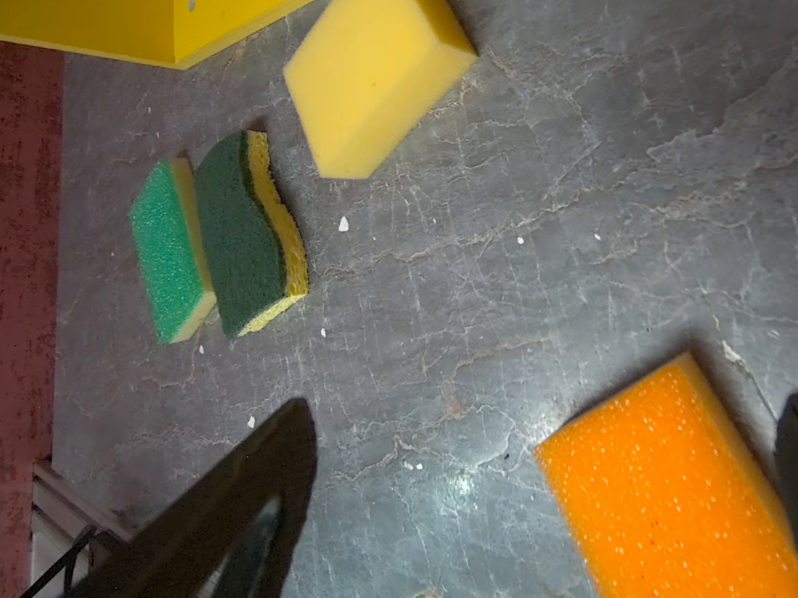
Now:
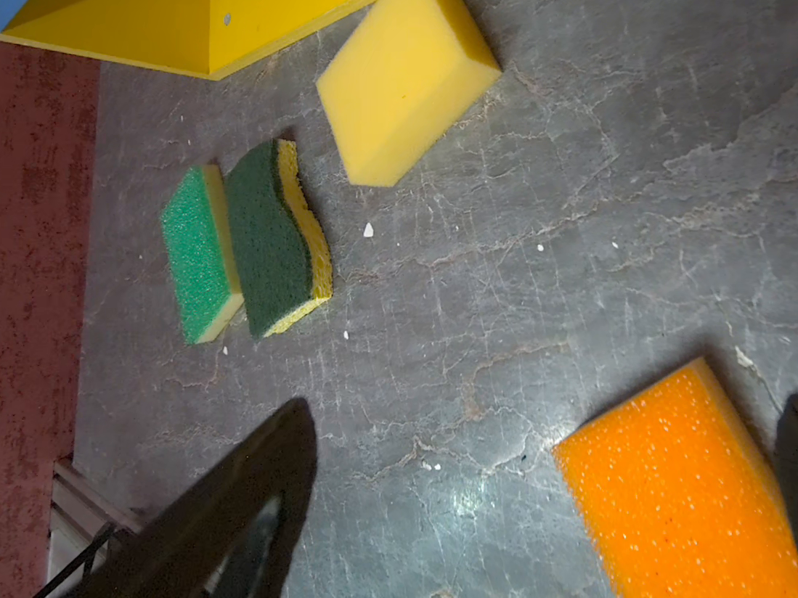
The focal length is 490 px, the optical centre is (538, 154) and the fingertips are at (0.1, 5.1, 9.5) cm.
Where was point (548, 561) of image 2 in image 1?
[532, 561]
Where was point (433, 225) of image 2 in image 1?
[410, 218]
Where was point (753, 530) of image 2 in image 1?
[741, 533]
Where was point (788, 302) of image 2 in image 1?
[777, 295]
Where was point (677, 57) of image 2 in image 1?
[660, 38]
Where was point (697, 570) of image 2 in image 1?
[684, 573]
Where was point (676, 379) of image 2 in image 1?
[661, 378]
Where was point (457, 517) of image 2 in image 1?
[440, 517]
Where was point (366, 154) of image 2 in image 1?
[336, 145]
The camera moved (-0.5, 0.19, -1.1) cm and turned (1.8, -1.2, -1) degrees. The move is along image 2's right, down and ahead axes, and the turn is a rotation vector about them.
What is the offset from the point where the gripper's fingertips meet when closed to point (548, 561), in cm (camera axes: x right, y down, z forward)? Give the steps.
Match in image 1: (532, 561)
Lens distortion: small
Without the rotation = (532, 561) rotated by (-1.8, 1.2, 1) degrees = (535, 588)
Disparity in y = 588 - 561 = 27 px
Pixels from centre = 588 - 154 = 434 px
Depth = (focal length * move down - pixels from centre * move ahead) / disparity = (490 * 0.19 - 434 * (-1.1)) / 27 = (93.1 - (-477.4)) / 27 = 570.5 / 27 = 21.1 cm
Right of the camera ≈ 0.4 cm
Down from the camera ≈ 16.4 cm
Offset = (right, down, depth) - fingertips = (0.4, 16.4, 21.1) - (0.1, 5.1, 9.5) = (0.3, 11.3, 11.6) cm
Would the fingertips close on that exact spot? no
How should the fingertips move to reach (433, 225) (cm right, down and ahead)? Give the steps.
Match in image 1: (410, 218)
Lens distortion: small
Without the rotation = (410, 218) rotated by (-1.8, 1.2, 1) degrees = (419, 231)
Disparity in x = 419 - 433 = -14 px
Pixels from centre = 419 - 538 = -119 px
Depth = (focal length * move right - pixels from centre * move ahead) / disparity = (490 * (-0.5) - (-119) * (-1.1)) / (-14) = (-245 - 130.9) / (-14) = -375.9 / (-14) = 26.8 cm
Right of the camera ≈ -5.7 cm
Down from the camera ≈ 3.6 cm
Offset = (right, down, depth) - fingertips = (-5.7, 3.6, 26.8) - (0.1, 5.1, 9.5) = (-5.8, -1.5, 17.3) cm
Would the fingertips close on that exact spot? no
